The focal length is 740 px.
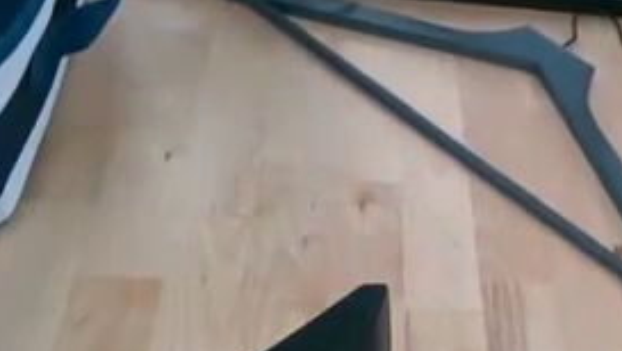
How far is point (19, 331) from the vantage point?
42.8 centimetres

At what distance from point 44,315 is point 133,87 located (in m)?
0.179

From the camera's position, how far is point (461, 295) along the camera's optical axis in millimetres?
439

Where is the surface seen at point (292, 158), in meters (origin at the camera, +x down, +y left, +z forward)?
(-0.011, 0.010, 0.508)

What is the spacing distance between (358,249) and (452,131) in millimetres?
123

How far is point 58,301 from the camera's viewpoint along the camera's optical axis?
0.438 metres

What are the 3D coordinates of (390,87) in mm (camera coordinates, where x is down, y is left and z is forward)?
(-66, -61, 554)

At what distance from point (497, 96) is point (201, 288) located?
10.26 inches

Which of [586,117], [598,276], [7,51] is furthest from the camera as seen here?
[586,117]

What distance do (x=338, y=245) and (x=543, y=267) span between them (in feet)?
0.428

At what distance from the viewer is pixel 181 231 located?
1.539 ft

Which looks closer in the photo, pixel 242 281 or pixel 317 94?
pixel 242 281

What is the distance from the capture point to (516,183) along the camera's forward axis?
495mm

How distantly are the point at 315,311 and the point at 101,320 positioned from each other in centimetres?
11.5

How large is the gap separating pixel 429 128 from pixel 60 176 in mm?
240

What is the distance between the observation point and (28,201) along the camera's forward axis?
0.483 m

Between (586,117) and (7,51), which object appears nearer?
(7,51)

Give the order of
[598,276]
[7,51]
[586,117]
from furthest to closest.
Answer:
[586,117] → [598,276] → [7,51]

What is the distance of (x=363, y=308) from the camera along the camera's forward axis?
0.312 ft

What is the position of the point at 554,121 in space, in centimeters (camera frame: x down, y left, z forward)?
(-4.1, -18.4, 53.5)

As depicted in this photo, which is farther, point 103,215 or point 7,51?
point 103,215

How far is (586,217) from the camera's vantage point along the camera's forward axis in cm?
47.7

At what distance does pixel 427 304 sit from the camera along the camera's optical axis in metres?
0.436
